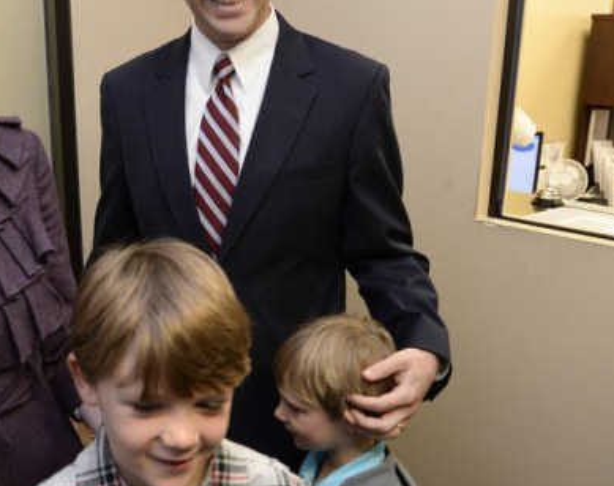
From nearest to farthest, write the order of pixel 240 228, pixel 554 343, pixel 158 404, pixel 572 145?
pixel 158 404 < pixel 240 228 < pixel 554 343 < pixel 572 145

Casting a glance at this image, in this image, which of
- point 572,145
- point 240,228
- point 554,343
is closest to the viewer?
point 240,228

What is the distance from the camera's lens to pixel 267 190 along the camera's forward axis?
4.34 feet

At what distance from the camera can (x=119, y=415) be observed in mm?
864

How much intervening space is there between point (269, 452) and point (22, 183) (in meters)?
0.64

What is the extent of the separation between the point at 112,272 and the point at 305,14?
166 centimetres

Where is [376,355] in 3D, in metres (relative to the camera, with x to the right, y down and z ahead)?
(0.11, 0.18, 1.30)

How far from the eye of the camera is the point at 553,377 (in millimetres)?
1973

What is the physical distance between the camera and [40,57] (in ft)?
8.16

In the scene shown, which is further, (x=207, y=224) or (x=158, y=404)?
(x=207, y=224)

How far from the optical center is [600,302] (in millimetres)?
1874

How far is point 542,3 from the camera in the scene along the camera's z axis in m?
2.60

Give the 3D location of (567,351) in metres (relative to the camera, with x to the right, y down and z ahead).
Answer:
(0.61, 0.26, 1.94)

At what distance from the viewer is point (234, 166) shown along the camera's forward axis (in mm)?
1358

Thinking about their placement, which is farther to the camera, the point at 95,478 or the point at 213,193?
the point at 213,193

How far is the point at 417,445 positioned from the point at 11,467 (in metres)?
1.41

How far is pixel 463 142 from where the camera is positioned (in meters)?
2.06

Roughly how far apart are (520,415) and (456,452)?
9.1 inches

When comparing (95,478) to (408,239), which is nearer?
(95,478)

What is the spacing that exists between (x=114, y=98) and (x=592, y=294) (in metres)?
1.14

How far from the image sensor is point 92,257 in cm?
132

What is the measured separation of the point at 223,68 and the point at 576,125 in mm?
1801

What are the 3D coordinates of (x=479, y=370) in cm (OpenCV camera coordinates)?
(44, 33, 211)
